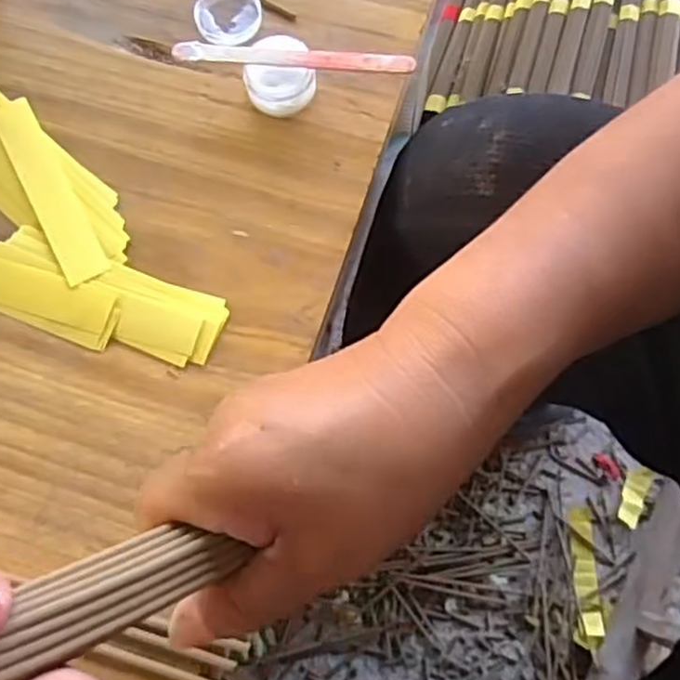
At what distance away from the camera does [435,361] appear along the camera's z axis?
224mm

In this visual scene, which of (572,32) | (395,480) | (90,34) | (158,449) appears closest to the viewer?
(395,480)

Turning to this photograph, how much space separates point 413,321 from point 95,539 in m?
0.167

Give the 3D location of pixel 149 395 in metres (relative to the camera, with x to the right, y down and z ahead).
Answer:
(-0.085, 0.022, 0.327)

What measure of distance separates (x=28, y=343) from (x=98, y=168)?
94 mm

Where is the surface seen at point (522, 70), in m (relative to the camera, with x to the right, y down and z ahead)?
(0.199, -0.294, 0.738)

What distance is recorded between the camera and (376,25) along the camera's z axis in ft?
1.241

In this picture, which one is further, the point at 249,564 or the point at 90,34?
the point at 90,34

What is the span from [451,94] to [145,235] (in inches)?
20.73

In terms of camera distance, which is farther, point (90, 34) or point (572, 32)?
point (572, 32)

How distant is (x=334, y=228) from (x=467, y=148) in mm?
75

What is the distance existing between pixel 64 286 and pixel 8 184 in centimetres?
6.7

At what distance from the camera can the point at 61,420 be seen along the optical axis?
0.324 meters

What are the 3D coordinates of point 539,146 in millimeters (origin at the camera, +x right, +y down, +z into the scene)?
(92, -90, 319)

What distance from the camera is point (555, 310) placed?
9.06 inches

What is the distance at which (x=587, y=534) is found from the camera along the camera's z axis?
0.719 metres

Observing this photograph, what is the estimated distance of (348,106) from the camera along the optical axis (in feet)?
1.196

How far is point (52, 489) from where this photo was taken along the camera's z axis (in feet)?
1.037

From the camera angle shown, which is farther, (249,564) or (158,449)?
(158,449)

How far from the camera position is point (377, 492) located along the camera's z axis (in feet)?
0.703

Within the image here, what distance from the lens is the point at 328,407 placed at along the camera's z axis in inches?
8.75

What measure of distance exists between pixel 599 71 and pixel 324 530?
0.650 m

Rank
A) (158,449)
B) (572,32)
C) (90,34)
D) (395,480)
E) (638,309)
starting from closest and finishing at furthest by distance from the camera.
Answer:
(395,480), (638,309), (158,449), (90,34), (572,32)
